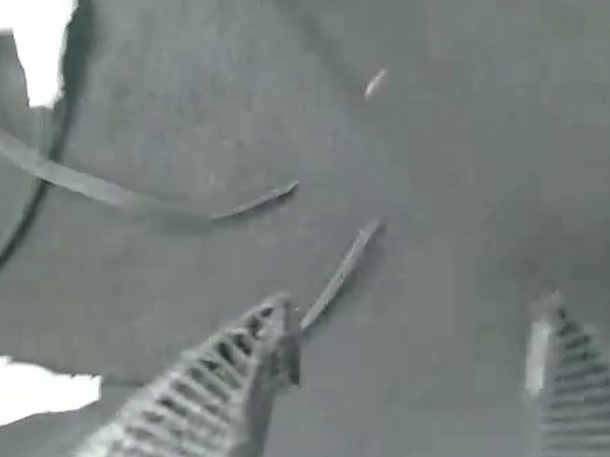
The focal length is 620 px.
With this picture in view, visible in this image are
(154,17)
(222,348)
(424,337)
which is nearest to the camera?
(222,348)

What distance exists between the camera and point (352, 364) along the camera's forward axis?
0.229 meters

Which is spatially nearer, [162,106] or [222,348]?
[222,348]

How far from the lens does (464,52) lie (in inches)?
9.68

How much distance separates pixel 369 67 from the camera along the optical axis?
0.247 m

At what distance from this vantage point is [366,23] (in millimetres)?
250

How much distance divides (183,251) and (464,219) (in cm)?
10.8

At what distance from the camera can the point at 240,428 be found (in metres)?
0.095

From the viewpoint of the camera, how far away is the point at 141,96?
249 millimetres

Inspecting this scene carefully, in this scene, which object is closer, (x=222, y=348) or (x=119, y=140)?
(x=222, y=348)

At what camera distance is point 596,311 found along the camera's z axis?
227mm

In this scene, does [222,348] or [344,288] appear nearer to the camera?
[222,348]

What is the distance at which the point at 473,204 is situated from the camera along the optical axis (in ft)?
0.773

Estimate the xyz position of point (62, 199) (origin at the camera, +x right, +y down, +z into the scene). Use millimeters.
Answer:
(-93, -11, 244)

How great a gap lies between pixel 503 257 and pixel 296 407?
0.095 meters

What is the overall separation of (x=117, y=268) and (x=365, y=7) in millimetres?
142

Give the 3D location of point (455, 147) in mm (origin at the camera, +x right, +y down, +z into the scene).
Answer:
(59, -32, 240)

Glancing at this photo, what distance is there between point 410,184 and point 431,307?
0.048 m

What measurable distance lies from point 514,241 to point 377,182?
0.185 feet

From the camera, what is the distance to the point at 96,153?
24.6cm

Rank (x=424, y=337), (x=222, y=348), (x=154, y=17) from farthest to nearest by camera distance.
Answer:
1. (x=154, y=17)
2. (x=424, y=337)
3. (x=222, y=348)

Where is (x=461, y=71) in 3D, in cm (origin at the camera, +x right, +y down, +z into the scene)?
(6.2, -6.2, 24.5)

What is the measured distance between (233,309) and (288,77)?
9.4 centimetres
